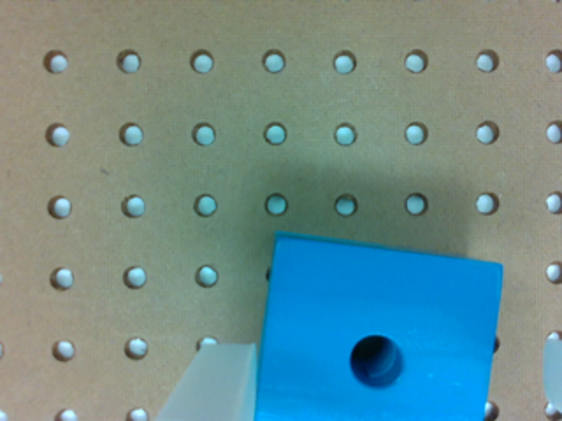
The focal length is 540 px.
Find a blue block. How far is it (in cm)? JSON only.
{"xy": [422, 311], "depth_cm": 16.5}
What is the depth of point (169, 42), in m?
0.19
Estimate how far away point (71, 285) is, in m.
0.19
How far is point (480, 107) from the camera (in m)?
0.19
